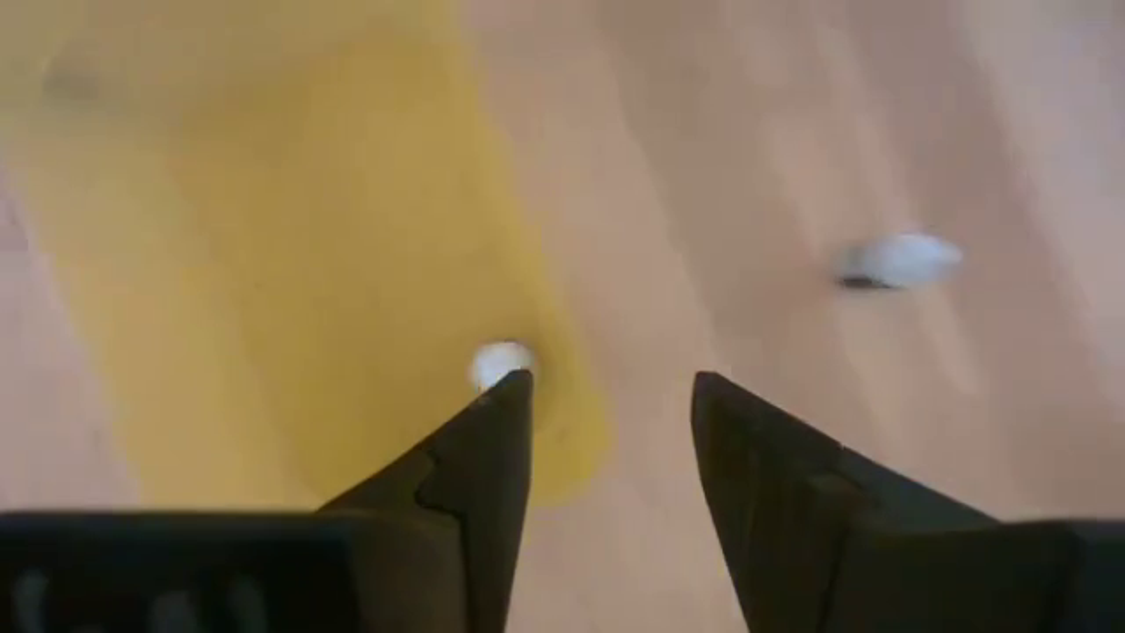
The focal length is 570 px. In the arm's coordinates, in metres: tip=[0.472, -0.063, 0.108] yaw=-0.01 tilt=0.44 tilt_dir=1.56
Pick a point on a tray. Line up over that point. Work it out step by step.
Tray: at (301, 264)
Going straight down, the gripper lands at: (589, 388)
Error right in the picture ≈ -0.111 m
Error up in the picture ≈ 0.047 m
Picture right, in the arm's axes = (cos(yaw), sin(yaw)) = (cos(-0.01), sin(-0.01)) = (1.000, -0.010)
Picture up, in the arm's axes = (-sin(yaw), cos(yaw)) = (0.010, 1.000)
Move = error right × picture right + error up × picture up = -0.111 × (1.000, -0.010) + 0.047 × (0.010, 1.000) = (-0.111, 0.048) m
Goal = tip + move = (0.472, -0.063) + (-0.111, 0.048) = (0.361, -0.015) m
Distance to move = √((-0.111)² + 0.048²) = 0.121 m
Lined up before the move (within 0.02 m)? 0.121 ≥ 0.02, so no
